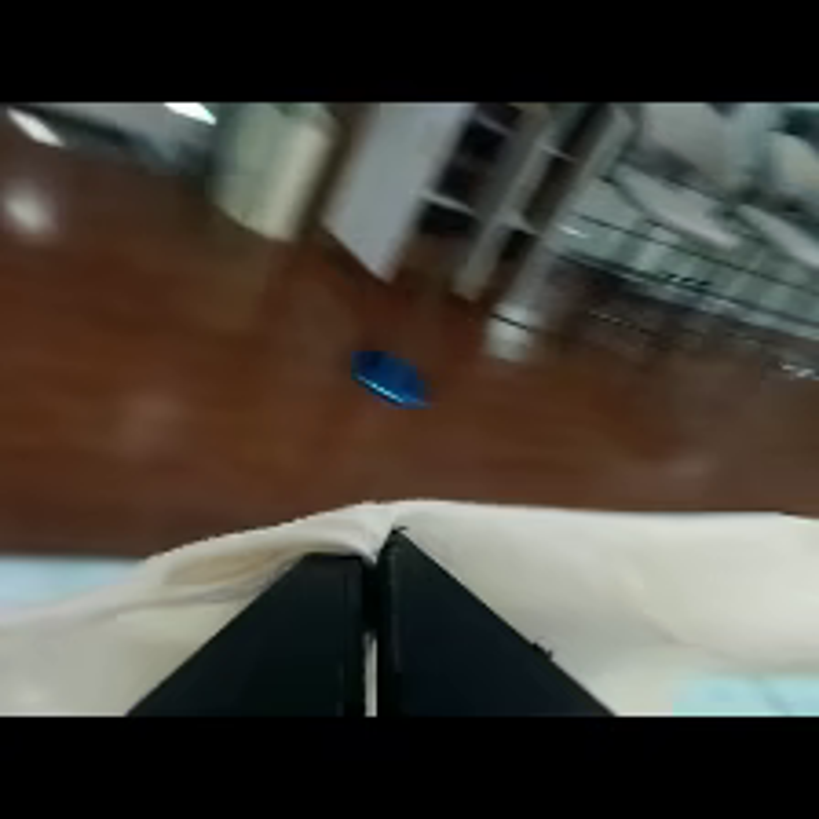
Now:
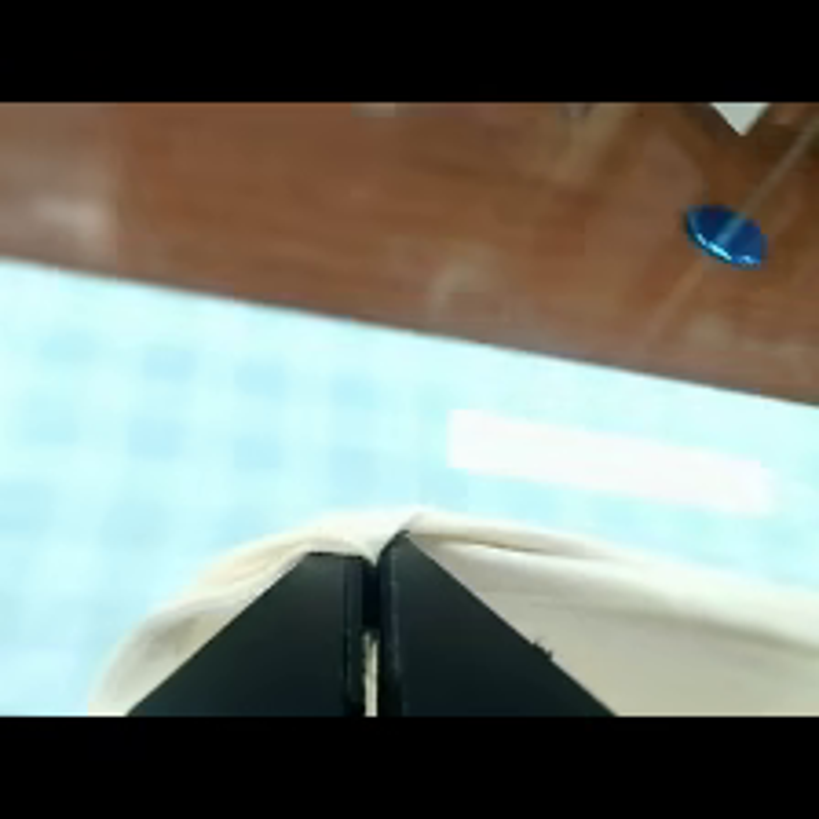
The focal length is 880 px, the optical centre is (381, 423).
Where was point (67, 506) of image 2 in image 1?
out of view
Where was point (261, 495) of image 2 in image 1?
out of view
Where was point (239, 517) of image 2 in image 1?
out of view
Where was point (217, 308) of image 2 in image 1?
out of view
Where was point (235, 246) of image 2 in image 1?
out of view
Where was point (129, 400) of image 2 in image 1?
out of view
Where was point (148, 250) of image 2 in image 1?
out of view
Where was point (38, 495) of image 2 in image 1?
out of view
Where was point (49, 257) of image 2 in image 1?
out of view
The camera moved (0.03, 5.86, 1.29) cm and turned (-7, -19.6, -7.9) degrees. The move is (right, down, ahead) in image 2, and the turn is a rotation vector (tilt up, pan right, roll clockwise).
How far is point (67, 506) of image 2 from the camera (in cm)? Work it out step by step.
In image 1: out of view, so can't triangulate
Depth ≈ 60.5 cm
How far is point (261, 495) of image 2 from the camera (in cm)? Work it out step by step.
In image 1: out of view, so can't triangulate
Depth ≈ 65.3 cm
